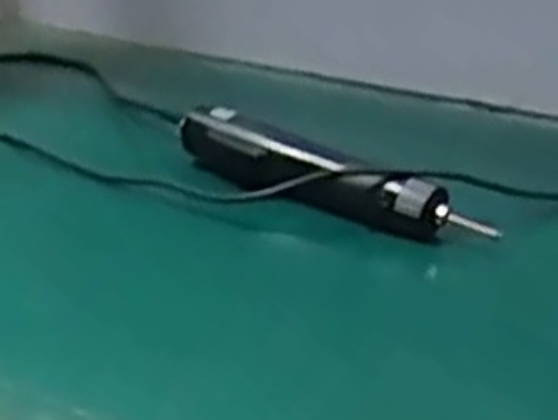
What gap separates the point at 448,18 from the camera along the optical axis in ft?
3.220

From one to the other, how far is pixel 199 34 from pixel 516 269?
55.4 centimetres

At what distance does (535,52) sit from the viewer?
95.1 centimetres

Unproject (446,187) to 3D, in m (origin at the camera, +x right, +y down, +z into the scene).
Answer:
(0.103, -0.013, 0.726)

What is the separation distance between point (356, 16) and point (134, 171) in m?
0.330

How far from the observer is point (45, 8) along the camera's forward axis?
119.0 centimetres

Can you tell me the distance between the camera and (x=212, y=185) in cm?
78.1

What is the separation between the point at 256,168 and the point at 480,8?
0.270 m

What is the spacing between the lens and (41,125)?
85.7cm

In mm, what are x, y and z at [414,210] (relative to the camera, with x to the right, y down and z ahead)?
(83, 1, 715)

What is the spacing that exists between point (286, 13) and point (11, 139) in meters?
0.352

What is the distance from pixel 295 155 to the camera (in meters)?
0.762

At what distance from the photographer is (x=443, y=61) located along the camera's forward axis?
102.5 cm

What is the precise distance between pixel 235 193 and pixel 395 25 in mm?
323

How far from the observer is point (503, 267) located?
72.0cm

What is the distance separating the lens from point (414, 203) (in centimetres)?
71.5

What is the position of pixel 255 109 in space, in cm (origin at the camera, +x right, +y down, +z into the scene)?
(-2.1, -8.6, 98.9)
